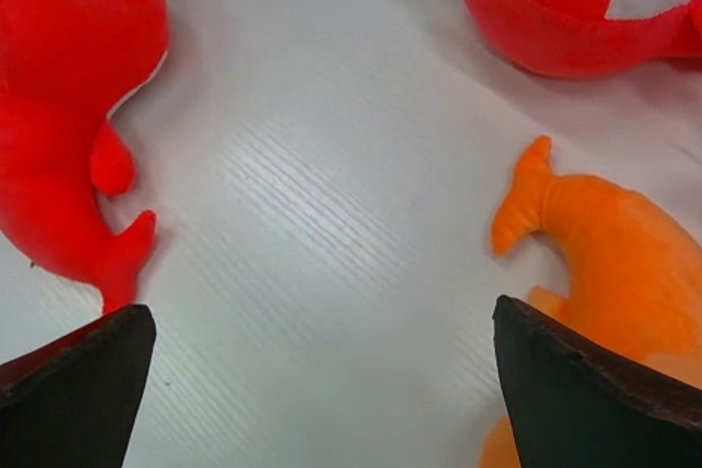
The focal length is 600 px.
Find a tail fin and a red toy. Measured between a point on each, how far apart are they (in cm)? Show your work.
Tail fin: pixel (516, 219), depth ≈ 30.2 cm
Red toy: pixel (54, 30), depth ≈ 28.6 cm
Difference across the image ≈ 24.7 cm
Depth difference = 30.2 − 28.6 = 1.6 cm
Total distance = √(difference across the image² + depth difference²) = √(24.7² + 1.6²) = 24.8 cm
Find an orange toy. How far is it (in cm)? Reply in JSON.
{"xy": [650, 297], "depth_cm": 24.1}
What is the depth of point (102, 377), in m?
0.118
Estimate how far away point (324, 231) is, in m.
0.331
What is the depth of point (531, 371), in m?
0.119
